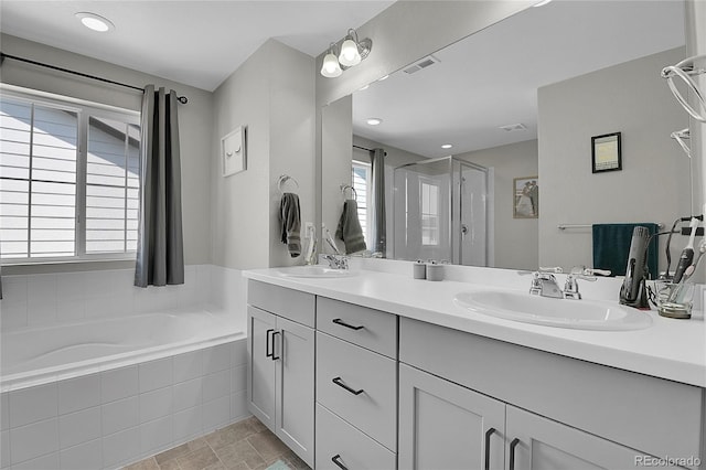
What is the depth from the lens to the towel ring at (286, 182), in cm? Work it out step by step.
Edges: (277, 185), (299, 185)
Physical size parallel to the image plane ≈ 14.7 cm
Size in pixels = 299 - 277 = 22 px
Focal length ≈ 330 px
Depth = focal length * physical size / size in pixels = 330 * 14.7 / 22 = 220.5 cm
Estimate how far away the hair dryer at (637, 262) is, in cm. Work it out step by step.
Edges: (637, 226), (634, 307)
Physical size parallel to the image plane ≈ 25.3 cm
Size in pixels = sqrt((637 - 634)^2 + (307 - 226)^2) = 81 px
Depth = focal length * physical size / size in pixels = 330 * 25.3 / 81 = 103.1 cm
